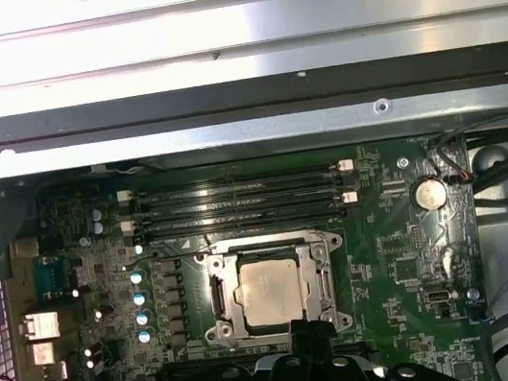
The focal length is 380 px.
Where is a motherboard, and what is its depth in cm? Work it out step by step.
Position in the image: (176, 272)
Endpoints: (36, 291), (479, 261)
Size in pixels = √((479 - 36)² + (291 - 261)²) = 444 px
Physical size ≈ 30.8 cm
Depth = focal length × physical size / size in pixels = 380 × 30.8 / 444 = 26.4 cm
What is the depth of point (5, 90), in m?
0.297
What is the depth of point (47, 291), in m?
0.267
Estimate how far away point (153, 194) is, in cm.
26.8
